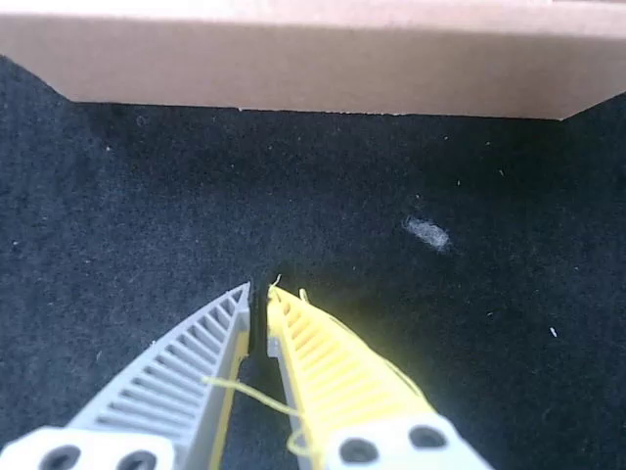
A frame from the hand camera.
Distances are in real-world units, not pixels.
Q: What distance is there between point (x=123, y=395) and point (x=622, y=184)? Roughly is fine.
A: ~158 millimeters
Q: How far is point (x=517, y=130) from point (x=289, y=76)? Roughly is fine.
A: ~80 millimeters
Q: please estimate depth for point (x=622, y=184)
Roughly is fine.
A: ~145 millimeters
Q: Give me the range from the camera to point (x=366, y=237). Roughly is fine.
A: ~143 millimeters
